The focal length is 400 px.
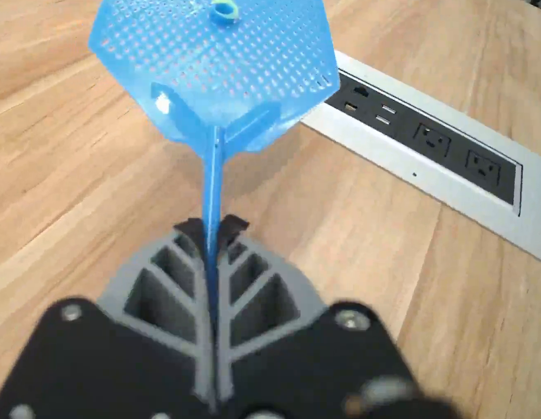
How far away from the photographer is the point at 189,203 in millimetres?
224

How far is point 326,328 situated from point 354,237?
0.167 metres

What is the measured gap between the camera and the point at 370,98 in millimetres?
330

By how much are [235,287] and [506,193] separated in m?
0.270

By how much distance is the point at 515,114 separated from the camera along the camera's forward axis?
38.0 centimetres

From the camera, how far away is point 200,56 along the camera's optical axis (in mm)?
141

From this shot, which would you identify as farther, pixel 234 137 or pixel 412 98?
pixel 412 98

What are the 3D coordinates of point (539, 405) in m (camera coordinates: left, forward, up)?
(-0.140, 0.205, -0.104)

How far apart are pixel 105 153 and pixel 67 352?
18.2cm

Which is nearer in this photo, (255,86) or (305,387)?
(305,387)

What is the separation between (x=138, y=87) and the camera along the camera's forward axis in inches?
5.15

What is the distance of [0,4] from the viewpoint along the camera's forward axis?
29.1cm

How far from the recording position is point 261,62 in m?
0.147

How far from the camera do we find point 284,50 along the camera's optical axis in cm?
15.2

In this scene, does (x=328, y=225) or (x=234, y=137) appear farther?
(x=328, y=225)

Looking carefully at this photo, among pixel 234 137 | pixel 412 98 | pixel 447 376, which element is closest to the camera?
pixel 234 137

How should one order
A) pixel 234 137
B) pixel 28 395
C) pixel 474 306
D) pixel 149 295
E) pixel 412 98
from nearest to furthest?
pixel 28 395
pixel 149 295
pixel 234 137
pixel 474 306
pixel 412 98

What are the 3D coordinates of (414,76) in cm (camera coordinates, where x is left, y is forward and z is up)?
(-13.9, 37.5, 12.2)

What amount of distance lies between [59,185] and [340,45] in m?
0.294

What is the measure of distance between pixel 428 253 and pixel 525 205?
10.9cm

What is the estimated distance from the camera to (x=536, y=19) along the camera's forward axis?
23.88 inches

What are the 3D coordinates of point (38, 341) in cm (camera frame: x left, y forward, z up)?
(4.1, 6.8, -2.5)

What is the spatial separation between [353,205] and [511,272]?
0.106m
